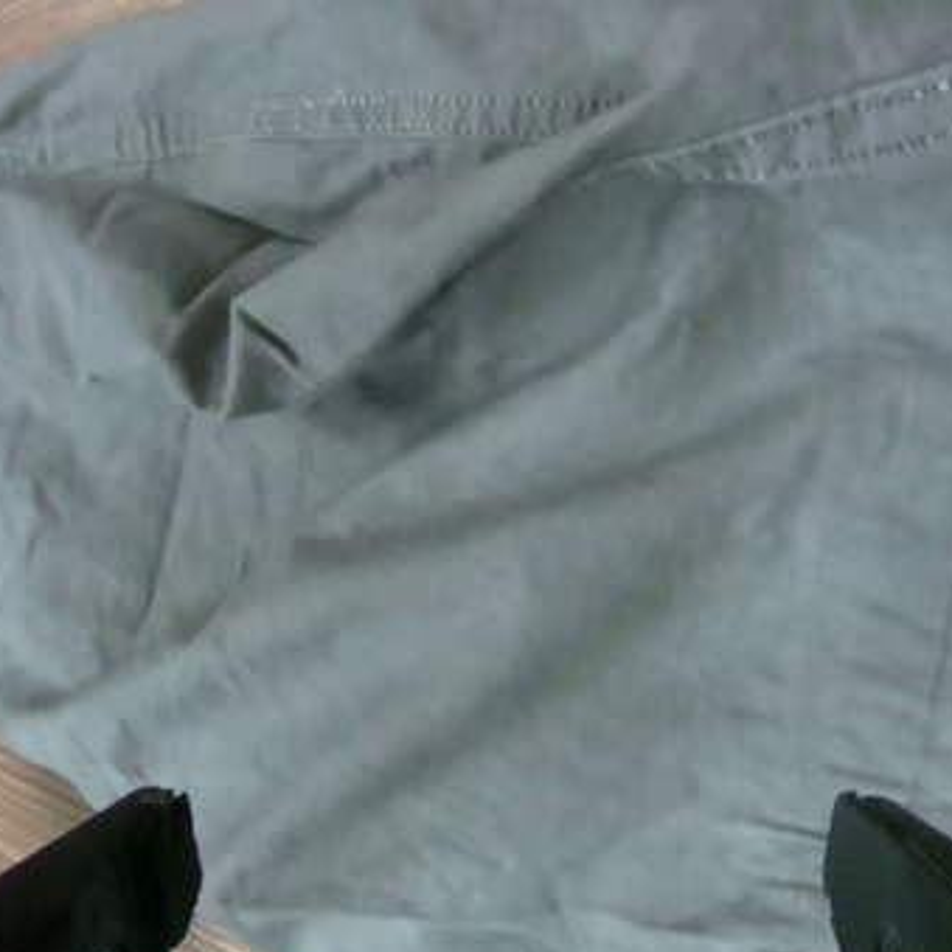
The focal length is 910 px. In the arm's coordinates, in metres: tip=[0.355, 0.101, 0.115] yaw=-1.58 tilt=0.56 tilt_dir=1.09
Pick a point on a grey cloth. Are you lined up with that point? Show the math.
Grey cloth: pixel (523, 464)
Spot straight below the gripper: (788, 573)
Error right in the image ≈ -0.067 m
Error up in the image ≈ 0.018 m
Image right, in the arm's axes = (cos(yaw), sin(yaw)) = (cos(-1.58), sin(-1.58)) = (-0.009, -1.000)
Image up, in the arm's axes = (-sin(yaw), cos(yaw)) = (1.000, -0.009)
Move = error right · image right + error up · image up = -0.067 · (-0.009, -1.000) + 0.018 · (1.000, -0.009) = (0.019, 0.067) m
Goal = tip + move = (0.355, 0.101) + (0.019, 0.067) = (0.374, 0.168) m
Length of the move = √(0.019² + 0.067²) = 0.070 m
Lined up (within 0.02 m)? 0.070 ≥ 0.02, so no
